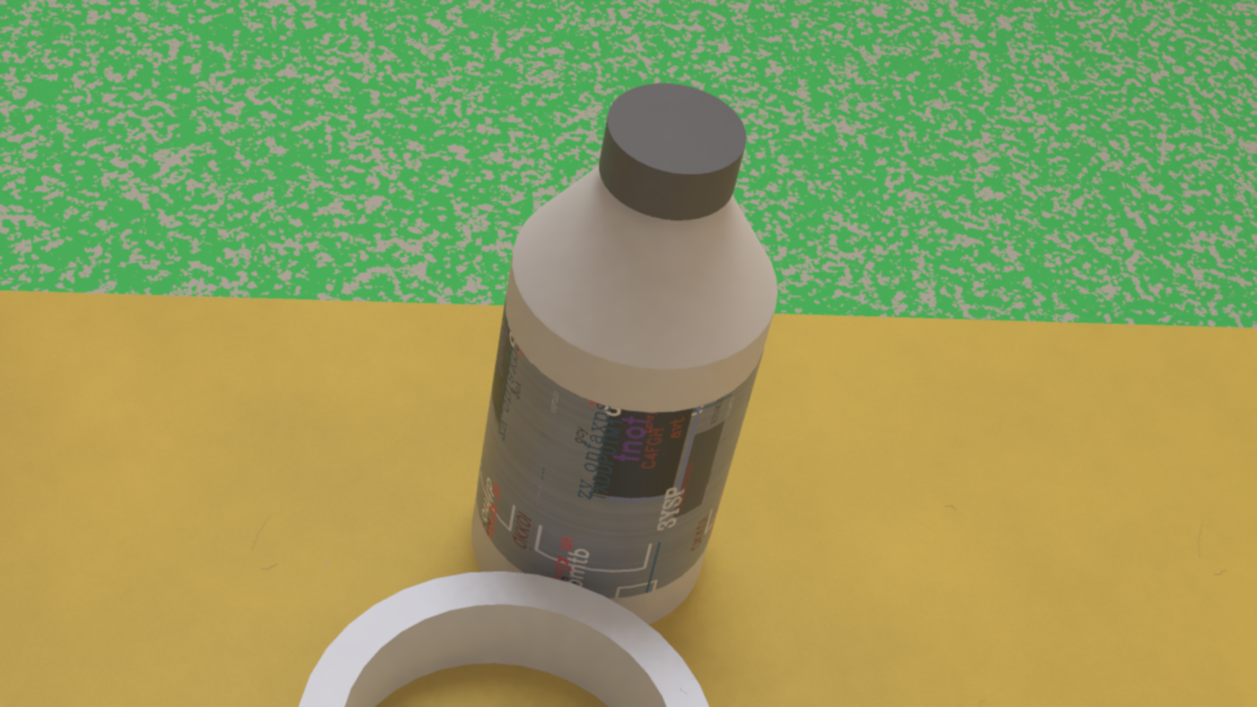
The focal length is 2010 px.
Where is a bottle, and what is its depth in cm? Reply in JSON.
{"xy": [627, 360], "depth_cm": 43.4}
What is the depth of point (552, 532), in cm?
47.8
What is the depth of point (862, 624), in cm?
51.8
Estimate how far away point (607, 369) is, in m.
0.44
